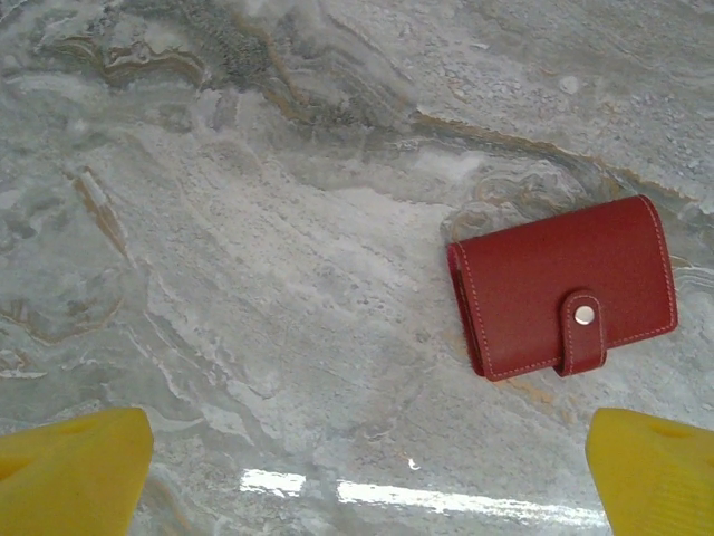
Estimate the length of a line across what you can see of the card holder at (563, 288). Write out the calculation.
Actual size ≈ 7.9 cm
Opposite edges: (547, 219), (586, 370)
Apparent size = √((586 - 547)² + (370 - 219)²) = 156 px
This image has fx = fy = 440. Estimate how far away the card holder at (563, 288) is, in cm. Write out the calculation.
Distance from the camera = focal length · actual size / apparent size = 440 · 7.9 / 156 = 22.3 cm
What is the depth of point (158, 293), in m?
0.23
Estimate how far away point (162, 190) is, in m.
0.23
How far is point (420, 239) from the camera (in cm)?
23.7
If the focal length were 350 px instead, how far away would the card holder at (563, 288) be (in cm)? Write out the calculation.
Distance from the camera = focal length · actual size / apparent size = 350 · 7.9 / 156 = 17.7 cm
